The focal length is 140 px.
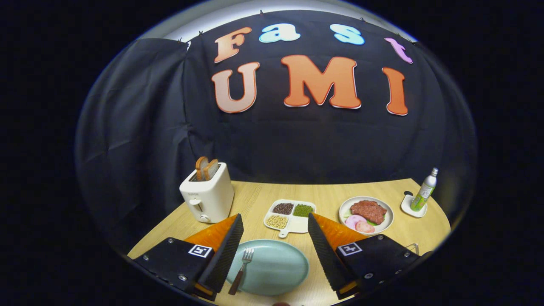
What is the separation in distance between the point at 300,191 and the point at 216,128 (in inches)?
23.50

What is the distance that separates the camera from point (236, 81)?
0.600 meters

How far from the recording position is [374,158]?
0.584 meters

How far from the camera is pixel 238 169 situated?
788 mm

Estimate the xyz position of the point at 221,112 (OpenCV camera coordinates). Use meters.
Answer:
(-0.295, -0.289, 0.685)

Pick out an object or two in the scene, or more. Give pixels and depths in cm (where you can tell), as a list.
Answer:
- bottle (423,193)
- white toaster (208,196): 34.4 cm
- fork (242,270)
- pale blue-green plate (278,267)
- white plate (366,214): 34.7 cm

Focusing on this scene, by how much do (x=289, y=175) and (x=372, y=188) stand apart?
0.434 meters

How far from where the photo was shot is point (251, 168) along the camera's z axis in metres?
0.761

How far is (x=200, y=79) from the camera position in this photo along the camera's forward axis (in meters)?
0.632

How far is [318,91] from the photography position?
53.3 cm

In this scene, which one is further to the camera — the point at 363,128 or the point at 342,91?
the point at 363,128

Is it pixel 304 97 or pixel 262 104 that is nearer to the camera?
pixel 304 97

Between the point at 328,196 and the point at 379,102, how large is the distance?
0.571 meters

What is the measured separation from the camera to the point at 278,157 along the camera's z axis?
0.701 metres

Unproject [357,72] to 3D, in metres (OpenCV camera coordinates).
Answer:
(0.389, -0.470, 0.446)

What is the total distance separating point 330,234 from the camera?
9.3 centimetres

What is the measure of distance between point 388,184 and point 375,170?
11.7cm
